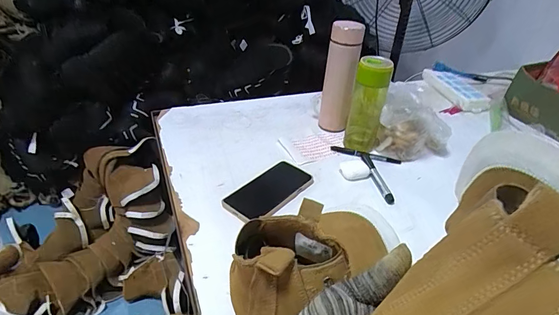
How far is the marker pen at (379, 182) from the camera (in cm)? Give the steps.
Opposite edges: (362, 153), (393, 204)
Real size across the line of sight ≈ 11.1 cm
Apparent size = √((393 − 362)² + (204 − 153)²) = 60 px
Focal length ≈ 360 px
Depth = focal length × real size ÷ apparent size = 360 × 11.1 ÷ 60 = 66.6 cm
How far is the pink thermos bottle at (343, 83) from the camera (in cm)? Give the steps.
Opposite edges: (348, 20), (331, 132)
Real size across the line of sight ≈ 24.4 cm
Apparent size = √((348 − 331)² + (132 − 20)²) = 113 px
Depth = focal length × real size ÷ apparent size = 360 × 24.4 ÷ 113 = 77.7 cm
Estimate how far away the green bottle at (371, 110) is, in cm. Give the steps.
Opposite edges: (378, 55), (357, 150)
Real size across the line of sight ≈ 19.4 cm
Apparent size = √((378 − 357)² + (150 − 55)²) = 97 px
Depth = focal length × real size ÷ apparent size = 360 × 19.4 ÷ 97 = 72.0 cm
